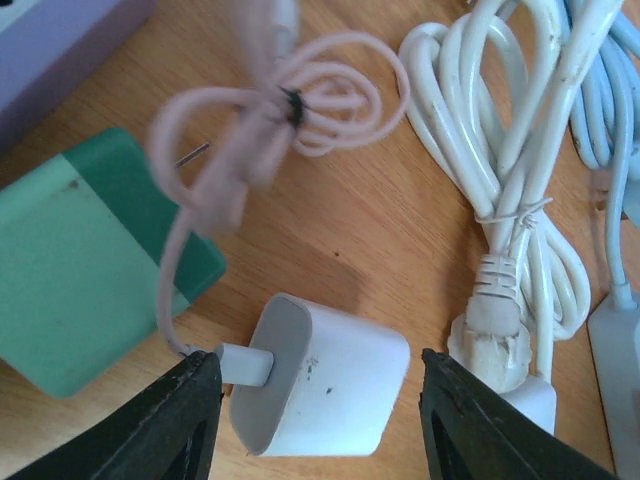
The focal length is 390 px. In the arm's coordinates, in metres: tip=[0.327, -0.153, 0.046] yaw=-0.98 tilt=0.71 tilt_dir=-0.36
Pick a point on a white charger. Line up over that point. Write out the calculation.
White charger: at (329, 374)
Where the gripper would land: (306, 367)
Error right in the picture ~ 0.007 m
Error up in the picture ~ -0.002 m
Picture right, in the arm's axes = (cos(yaw), sin(yaw)) = (cos(-0.98), sin(-0.98)) = (0.557, -0.830)
Picture up, in the arm's axes = (-sin(yaw), cos(yaw)) = (0.830, 0.557)
Move = error right * picture right + error up * picture up = 0.007 * (0.557, -0.830) + (-0.002) * (0.830, 0.557) = (0.002, -0.007) m
Target = tip + move = (0.327, -0.153) + (0.002, -0.007) = (0.329, -0.160) m
Length of the move = sqrt(0.002**2 + (-0.007)**2) = 0.007 m
Lined up before the move (within 0.02 m)? 0.007 < 0.02, so yes
